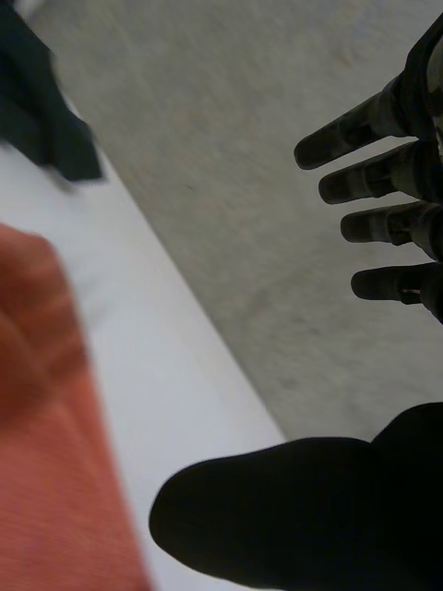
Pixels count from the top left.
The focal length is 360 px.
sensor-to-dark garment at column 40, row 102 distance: 0.331 meters.
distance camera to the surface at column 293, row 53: 0.551 meters.
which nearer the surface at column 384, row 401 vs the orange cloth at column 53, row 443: The orange cloth at column 53, row 443.
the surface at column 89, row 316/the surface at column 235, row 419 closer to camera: The surface at column 89, row 316.
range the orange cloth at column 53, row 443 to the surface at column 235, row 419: 0.362 meters.
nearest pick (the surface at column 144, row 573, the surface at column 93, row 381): The surface at column 144, row 573.
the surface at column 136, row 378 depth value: 0.374 meters.
